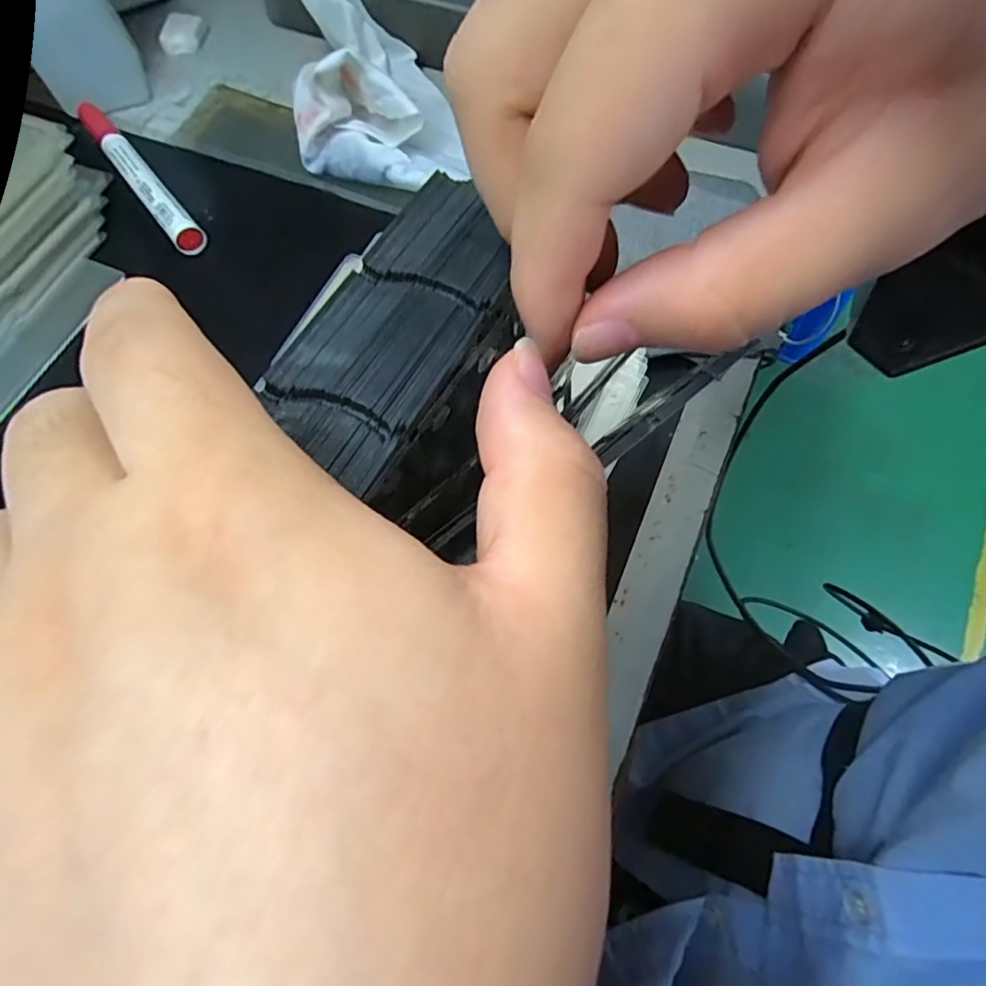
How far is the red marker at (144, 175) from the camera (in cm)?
32.0
